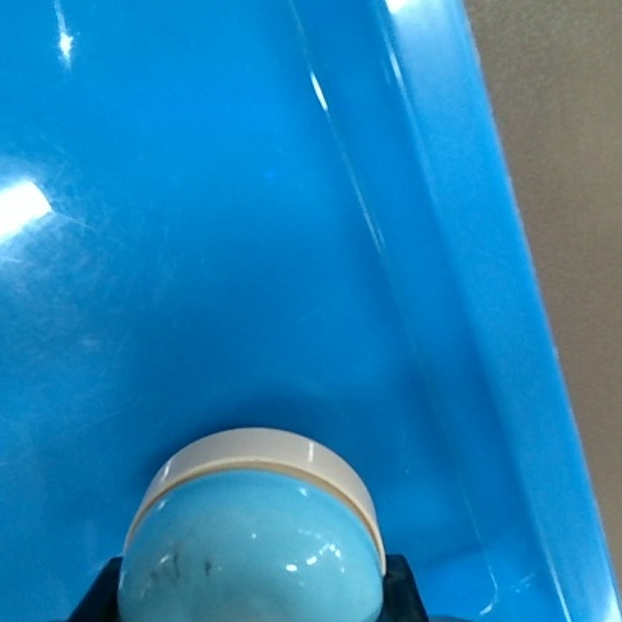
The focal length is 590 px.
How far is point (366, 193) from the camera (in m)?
0.13
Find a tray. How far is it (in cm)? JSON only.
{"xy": [534, 380], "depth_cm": 11.7}
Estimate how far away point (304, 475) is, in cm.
13.2
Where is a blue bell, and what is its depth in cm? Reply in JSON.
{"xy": [254, 584], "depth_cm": 11.5}
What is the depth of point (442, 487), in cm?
15.9
